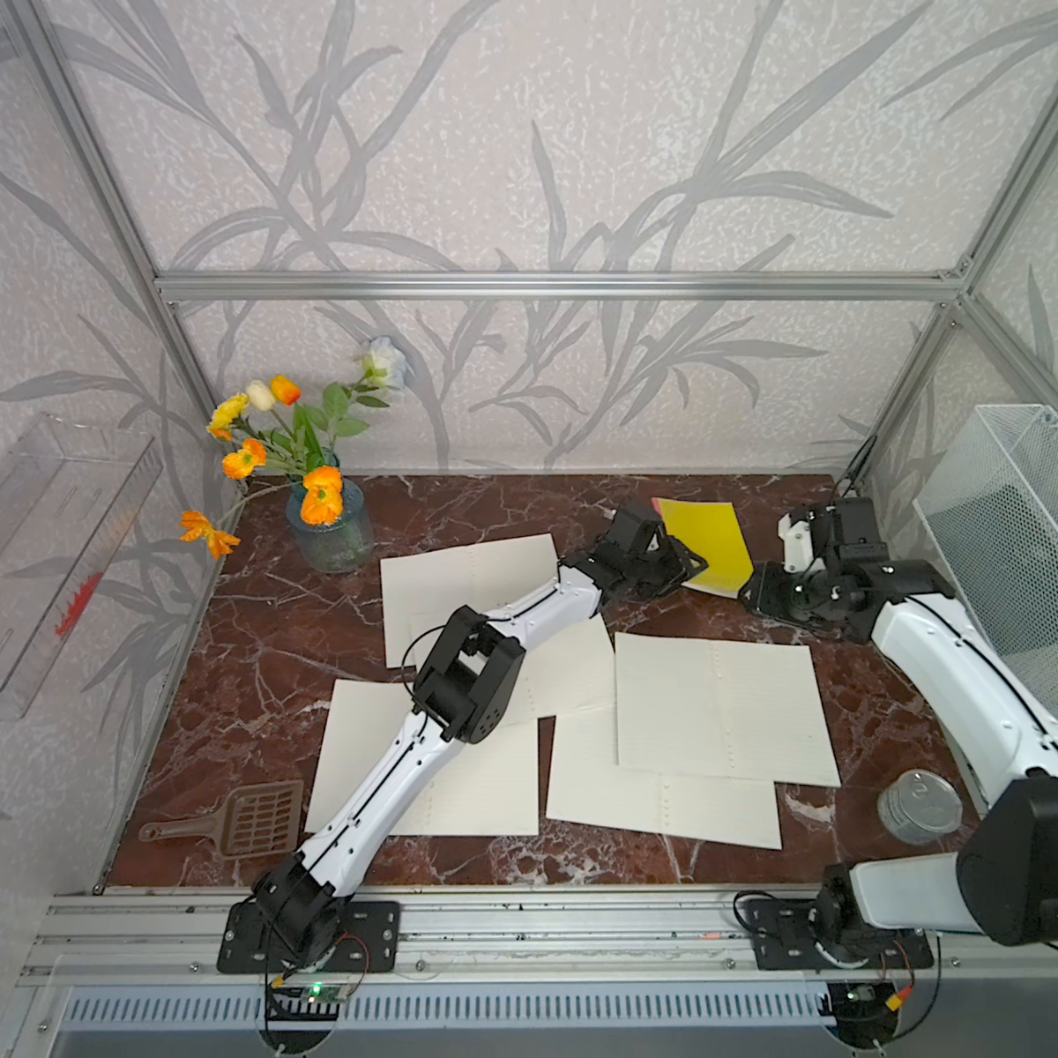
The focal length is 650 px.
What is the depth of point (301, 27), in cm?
74.3
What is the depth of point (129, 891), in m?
0.798
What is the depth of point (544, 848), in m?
0.815
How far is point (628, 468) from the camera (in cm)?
127.0
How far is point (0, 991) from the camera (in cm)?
71.1
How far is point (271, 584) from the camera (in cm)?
108.2
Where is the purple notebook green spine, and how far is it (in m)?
(732, 709), 0.929 m
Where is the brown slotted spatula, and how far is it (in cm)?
(286, 800), 84.7 cm
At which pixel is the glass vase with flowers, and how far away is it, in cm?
(279, 435), 95.9 cm
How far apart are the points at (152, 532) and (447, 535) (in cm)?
46.0
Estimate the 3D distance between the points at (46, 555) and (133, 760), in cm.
34.4
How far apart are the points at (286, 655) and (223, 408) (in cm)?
37.7
